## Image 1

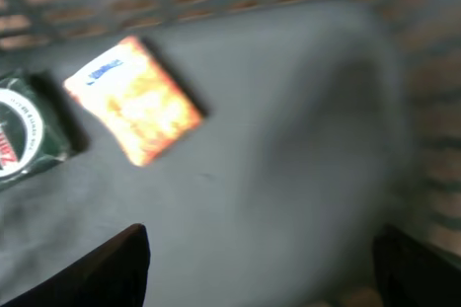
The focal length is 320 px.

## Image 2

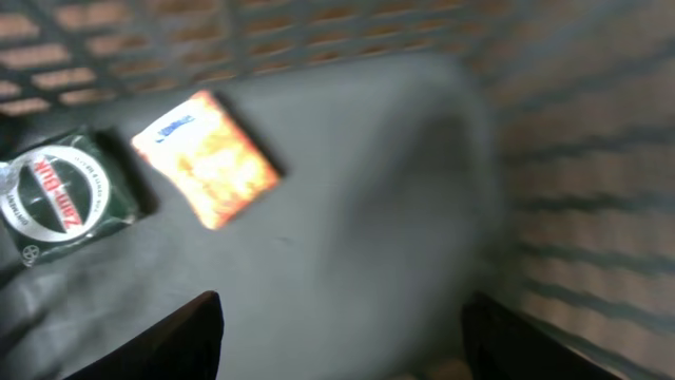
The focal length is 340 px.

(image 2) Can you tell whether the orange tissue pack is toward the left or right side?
left

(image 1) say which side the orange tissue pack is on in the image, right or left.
left

